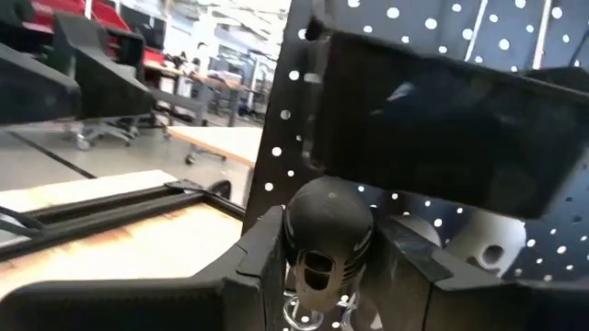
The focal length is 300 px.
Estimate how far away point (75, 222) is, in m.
0.394
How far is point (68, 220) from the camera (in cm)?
40.0
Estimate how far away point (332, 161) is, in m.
0.082
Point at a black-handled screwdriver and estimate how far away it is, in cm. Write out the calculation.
Pixel: (327, 241)
Edge pixels: (288, 250), (371, 238)
Size in the image = √((371 − 288)² + (250 − 238)²) = 84 px
Actual size ≈ 2.4 cm
Depth = focal length × actual size ÷ size in the image = 300 × 2.4 ÷ 84 = 8.6 cm
